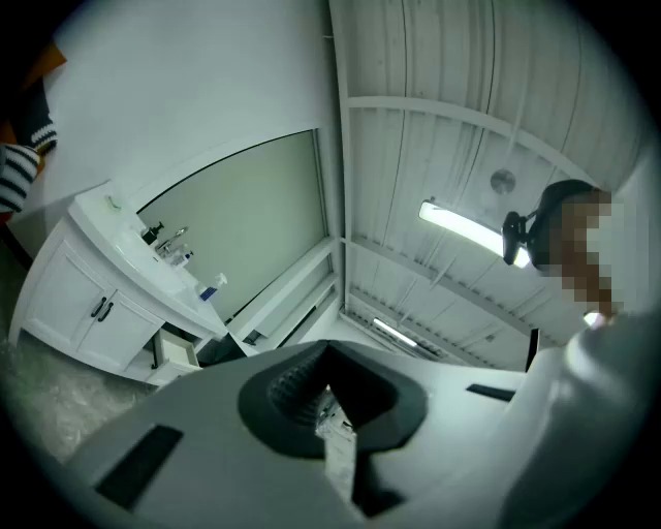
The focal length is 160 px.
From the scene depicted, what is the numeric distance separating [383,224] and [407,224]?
0.348 metres

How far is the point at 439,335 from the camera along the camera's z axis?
2.888m

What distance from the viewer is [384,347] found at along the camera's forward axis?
4159 mm

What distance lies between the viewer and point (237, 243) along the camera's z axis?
4.536 ft

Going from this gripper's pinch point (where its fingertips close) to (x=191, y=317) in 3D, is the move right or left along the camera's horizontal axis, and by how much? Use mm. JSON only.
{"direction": "left", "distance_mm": 692}

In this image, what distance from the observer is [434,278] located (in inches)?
76.02

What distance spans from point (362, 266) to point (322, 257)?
99.2 cm

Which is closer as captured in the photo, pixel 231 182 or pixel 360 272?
pixel 231 182

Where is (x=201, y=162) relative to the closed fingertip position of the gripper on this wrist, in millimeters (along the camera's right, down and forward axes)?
(-783, -690, 598)

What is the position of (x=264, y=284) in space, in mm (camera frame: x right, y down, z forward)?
(-829, 255, 1988)

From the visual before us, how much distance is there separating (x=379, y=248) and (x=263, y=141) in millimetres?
2043

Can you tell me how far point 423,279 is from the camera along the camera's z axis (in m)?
2.005

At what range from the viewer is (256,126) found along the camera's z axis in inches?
33.12

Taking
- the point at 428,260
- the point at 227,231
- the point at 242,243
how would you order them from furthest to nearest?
1. the point at 428,260
2. the point at 242,243
3. the point at 227,231

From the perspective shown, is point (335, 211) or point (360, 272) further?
point (360, 272)

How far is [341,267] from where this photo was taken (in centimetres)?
323.7

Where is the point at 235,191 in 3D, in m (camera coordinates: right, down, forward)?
(-0.769, -0.624, 1.139)

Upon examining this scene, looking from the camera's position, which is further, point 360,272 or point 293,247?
point 360,272

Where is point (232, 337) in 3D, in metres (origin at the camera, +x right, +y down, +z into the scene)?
(-0.843, 0.643, 1.203)

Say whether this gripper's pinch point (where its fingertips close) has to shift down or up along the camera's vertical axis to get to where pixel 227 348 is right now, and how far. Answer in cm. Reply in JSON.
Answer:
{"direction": "down", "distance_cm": 70.1}

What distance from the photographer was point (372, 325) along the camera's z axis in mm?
4444

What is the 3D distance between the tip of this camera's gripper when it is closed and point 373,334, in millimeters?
4738

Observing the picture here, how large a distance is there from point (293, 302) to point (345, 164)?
2.289 m

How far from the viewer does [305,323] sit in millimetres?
3452

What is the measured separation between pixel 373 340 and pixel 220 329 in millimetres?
4466

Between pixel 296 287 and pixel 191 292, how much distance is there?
1813 mm

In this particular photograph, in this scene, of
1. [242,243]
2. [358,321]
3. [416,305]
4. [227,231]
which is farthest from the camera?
[358,321]
